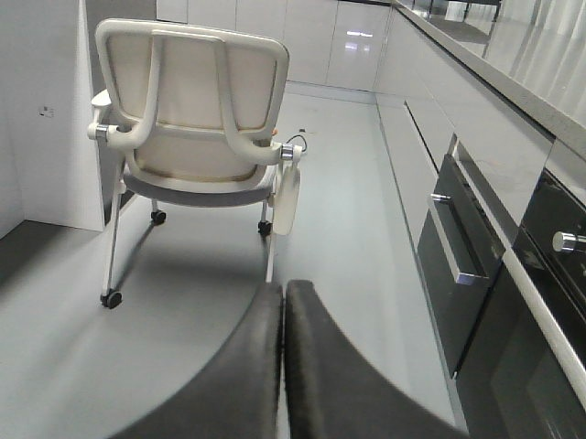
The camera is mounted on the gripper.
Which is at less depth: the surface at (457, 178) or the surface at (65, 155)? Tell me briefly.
The surface at (457, 178) is the nearer one.
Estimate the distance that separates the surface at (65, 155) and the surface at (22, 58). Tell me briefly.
About 0.34 meters, straight-line.
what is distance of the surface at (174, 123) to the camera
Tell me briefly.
Looks like 1.09 meters.
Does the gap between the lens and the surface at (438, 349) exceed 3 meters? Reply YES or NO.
NO
